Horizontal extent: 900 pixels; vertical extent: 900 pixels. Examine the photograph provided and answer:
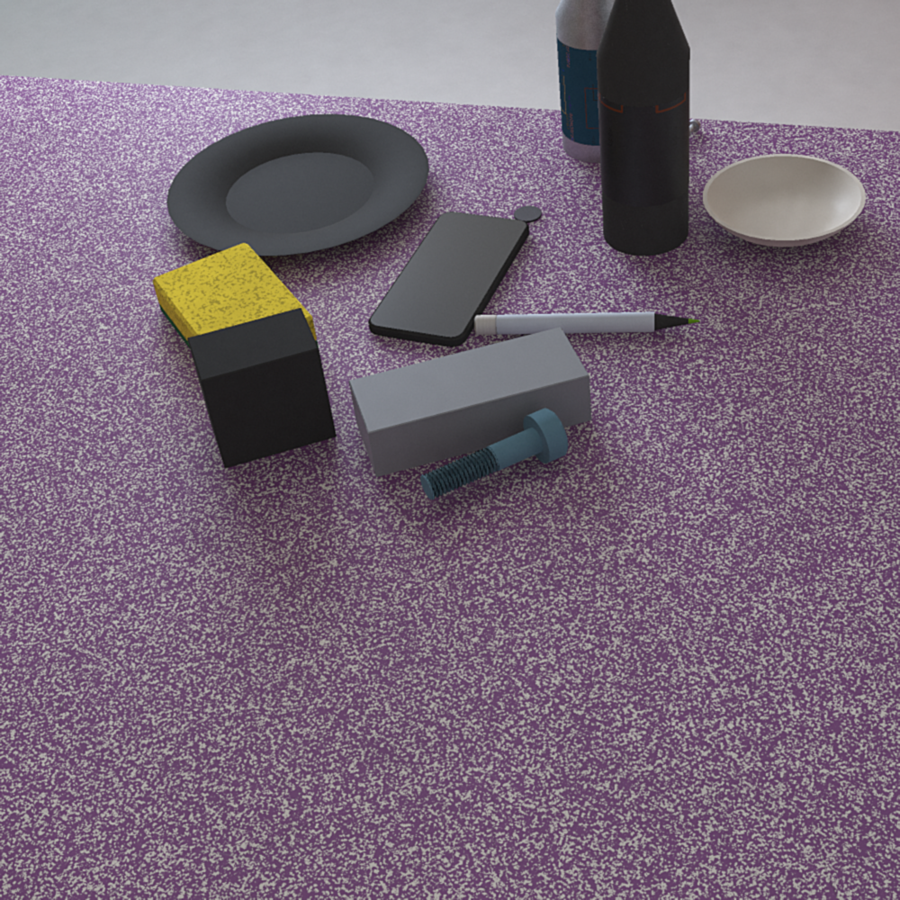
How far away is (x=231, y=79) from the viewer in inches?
128.82

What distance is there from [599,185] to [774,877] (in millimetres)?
585

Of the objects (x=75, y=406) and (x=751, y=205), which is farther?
(x=751, y=205)

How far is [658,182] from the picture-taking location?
978 mm

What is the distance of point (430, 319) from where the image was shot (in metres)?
0.973

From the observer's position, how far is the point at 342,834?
0.691 m

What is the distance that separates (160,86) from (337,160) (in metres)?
0.230

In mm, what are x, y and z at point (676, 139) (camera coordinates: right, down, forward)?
(148, -204, 963)

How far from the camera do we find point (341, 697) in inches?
29.65

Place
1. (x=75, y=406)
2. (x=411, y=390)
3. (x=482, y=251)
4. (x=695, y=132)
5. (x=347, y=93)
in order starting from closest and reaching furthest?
(x=411, y=390) < (x=75, y=406) < (x=482, y=251) < (x=695, y=132) < (x=347, y=93)

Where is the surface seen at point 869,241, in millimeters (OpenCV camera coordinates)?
(287, -142, 1003)

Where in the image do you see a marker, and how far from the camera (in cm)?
(577, 322), 95.1 cm

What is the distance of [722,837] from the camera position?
2.197 ft

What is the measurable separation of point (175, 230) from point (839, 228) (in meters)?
0.482

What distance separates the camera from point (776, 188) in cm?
105.3

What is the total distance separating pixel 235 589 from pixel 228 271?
0.277 metres

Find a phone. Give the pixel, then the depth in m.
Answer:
(449, 279), 1.005 m

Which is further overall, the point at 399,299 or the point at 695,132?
the point at 695,132

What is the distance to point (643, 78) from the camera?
0.928m
